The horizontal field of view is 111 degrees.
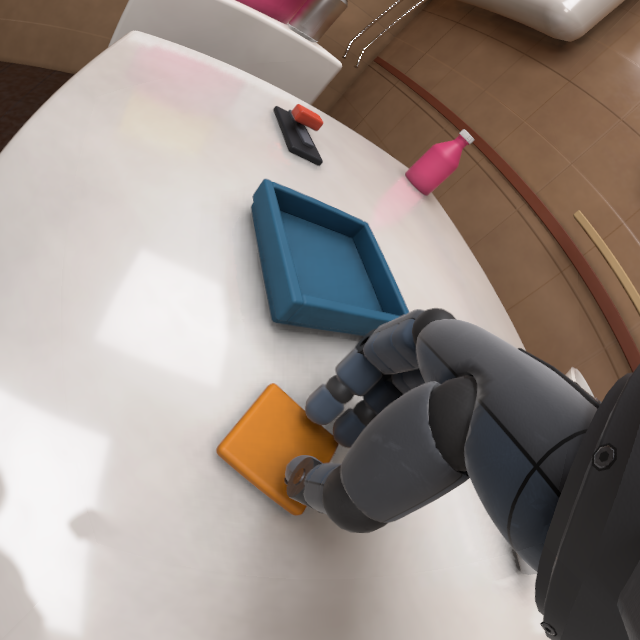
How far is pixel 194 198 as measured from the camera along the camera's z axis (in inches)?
8.49

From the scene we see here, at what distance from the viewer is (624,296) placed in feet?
2.364

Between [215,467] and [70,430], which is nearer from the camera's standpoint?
[70,430]

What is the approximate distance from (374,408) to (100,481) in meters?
0.124

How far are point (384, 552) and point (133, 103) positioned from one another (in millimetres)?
409

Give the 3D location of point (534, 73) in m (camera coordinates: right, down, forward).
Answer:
(0.945, -1.086, 0.946)

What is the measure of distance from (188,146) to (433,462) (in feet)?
0.964

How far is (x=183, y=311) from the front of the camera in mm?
163

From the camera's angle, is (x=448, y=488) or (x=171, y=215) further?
(x=171, y=215)

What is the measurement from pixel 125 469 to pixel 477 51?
200.7cm

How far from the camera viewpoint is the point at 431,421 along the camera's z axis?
68mm

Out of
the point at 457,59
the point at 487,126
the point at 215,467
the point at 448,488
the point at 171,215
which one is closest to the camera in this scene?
the point at 448,488

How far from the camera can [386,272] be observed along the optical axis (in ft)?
0.874

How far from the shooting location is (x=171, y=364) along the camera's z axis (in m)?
0.144

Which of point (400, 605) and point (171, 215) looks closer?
point (400, 605)

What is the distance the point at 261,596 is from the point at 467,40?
214.6cm

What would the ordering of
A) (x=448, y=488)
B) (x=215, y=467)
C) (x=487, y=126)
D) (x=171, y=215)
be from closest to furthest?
(x=448, y=488), (x=215, y=467), (x=171, y=215), (x=487, y=126)

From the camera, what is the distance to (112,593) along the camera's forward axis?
73mm

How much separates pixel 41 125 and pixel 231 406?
9.80 inches

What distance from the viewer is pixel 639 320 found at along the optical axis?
674 mm

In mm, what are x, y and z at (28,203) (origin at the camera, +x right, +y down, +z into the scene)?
(-164, -66, 126)

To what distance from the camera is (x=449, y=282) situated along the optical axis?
0.455 meters

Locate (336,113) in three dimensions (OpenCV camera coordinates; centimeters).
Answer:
(11.8, -148.2, 205.0)
